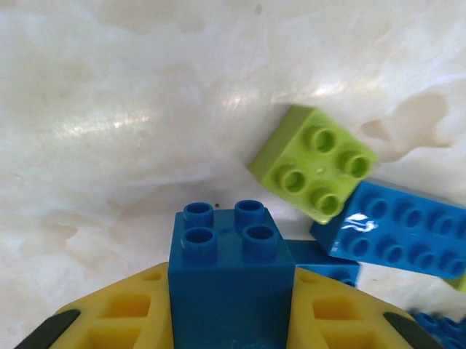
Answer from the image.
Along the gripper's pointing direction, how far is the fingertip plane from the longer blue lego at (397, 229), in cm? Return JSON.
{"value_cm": 2.3}
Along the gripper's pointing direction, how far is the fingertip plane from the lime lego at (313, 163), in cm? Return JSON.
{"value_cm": 2.1}
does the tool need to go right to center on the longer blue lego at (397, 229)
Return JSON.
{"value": true}
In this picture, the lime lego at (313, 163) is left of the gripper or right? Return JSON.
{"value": "right"}
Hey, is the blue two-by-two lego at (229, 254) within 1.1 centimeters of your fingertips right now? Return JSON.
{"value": false}
